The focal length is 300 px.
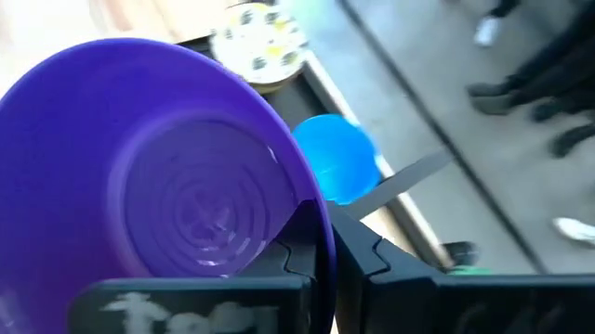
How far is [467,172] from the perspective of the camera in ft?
5.29

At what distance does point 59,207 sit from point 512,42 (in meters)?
2.81

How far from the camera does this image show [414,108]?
168.3 centimetres

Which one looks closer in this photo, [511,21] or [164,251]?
[164,251]

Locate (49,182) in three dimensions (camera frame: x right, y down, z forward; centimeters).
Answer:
(-9.3, 0.6, 11.3)

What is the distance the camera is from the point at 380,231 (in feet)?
1.34

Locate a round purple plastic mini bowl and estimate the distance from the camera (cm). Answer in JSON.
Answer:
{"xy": [168, 176], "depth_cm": 13.5}

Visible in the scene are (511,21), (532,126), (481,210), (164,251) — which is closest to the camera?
(164,251)

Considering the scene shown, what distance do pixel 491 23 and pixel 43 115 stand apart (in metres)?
2.64

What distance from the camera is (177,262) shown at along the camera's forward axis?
139 millimetres

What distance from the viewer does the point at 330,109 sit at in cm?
44.5

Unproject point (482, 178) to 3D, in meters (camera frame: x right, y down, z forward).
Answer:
(1.009, 0.071, 1.627)

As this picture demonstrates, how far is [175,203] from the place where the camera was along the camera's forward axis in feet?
0.45

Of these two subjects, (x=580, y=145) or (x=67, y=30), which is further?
(x=580, y=145)

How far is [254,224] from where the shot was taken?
0.14 meters

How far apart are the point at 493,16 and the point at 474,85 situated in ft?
2.33

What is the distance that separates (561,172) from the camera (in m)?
1.81

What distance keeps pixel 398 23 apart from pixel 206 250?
7.047 ft
